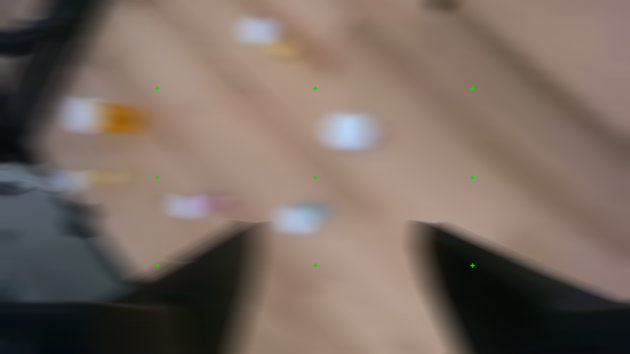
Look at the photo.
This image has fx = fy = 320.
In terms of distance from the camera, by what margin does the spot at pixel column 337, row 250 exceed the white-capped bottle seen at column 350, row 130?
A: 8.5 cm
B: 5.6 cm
A
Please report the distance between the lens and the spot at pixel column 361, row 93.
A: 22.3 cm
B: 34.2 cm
B
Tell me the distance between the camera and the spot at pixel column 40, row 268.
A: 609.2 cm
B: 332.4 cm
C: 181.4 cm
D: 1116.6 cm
C
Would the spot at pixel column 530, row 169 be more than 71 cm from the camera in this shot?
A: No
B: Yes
A
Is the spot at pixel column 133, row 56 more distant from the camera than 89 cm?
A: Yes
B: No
B
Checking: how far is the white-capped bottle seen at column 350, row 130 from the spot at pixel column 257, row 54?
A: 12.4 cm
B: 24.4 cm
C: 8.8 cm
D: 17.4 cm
D
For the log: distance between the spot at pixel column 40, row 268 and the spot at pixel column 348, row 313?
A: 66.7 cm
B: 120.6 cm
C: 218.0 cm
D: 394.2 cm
C
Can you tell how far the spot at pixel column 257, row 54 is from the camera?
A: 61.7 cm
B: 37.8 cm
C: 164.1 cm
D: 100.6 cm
B
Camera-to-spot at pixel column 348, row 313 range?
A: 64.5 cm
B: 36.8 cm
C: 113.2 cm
B
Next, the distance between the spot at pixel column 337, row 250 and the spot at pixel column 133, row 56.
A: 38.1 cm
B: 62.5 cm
A
